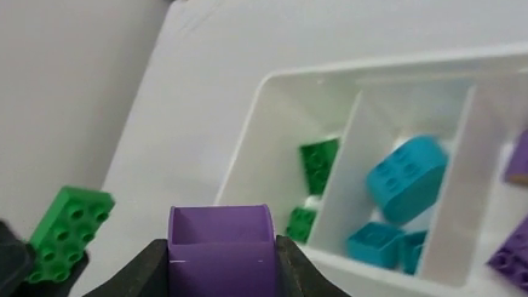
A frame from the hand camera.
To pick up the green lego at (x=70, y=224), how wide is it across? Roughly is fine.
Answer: Roughly 30 mm
